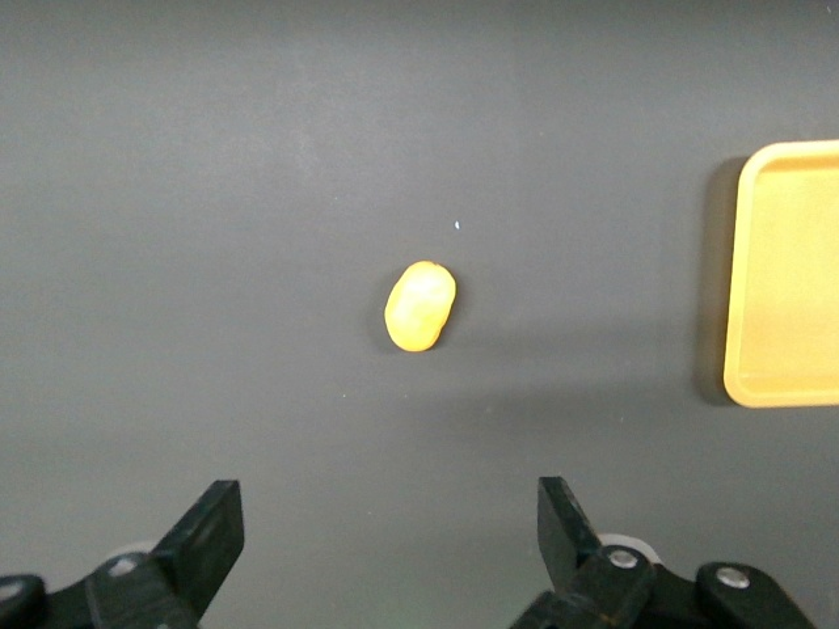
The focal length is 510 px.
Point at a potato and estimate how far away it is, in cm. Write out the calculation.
Location: (421, 300)
Opposite edges: (402, 347), (435, 263)
Span in the image = √((435 − 402)² + (347 − 263)²) = 90 px
True span ≈ 8.9 cm
Depth = focal length × true span ÷ span in the image = 510 × 8.9 ÷ 90 = 50.4 cm
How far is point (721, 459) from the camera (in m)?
0.561
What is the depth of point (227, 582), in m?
0.596
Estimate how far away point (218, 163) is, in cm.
50.5
